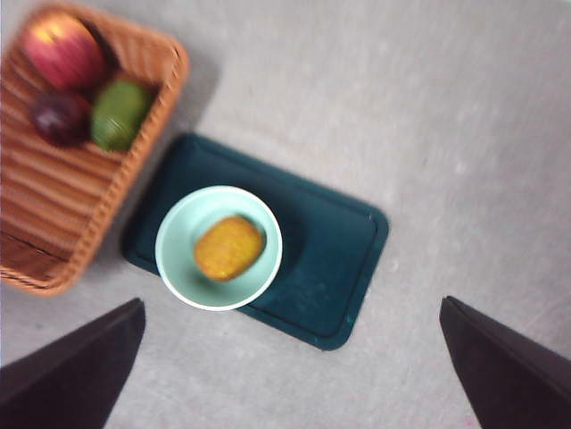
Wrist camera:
> I'd like the distance from the camera to the basket at pixel (53, 215). Report lengths in mm.
About 443 mm.
> From the camera, how far is the bowl at pixel (177, 269)? Report lengths in mm.
About 398 mm.
> How far is the plate at pixel (335, 259) from me, looking through this camera? Report lengths in mm.
About 439 mm.
> How far does the desk at pixel (446, 117) lie from the point of view of this shot? Report lengths in mm.
About 483 mm.
> For this image, determine the depth of the point at (147, 345). Report lengths in mm.
About 422 mm.
> Nearer to camera: the golden fruit at pixel (229, 248), or the point at (190, 35)?
The golden fruit at pixel (229, 248).
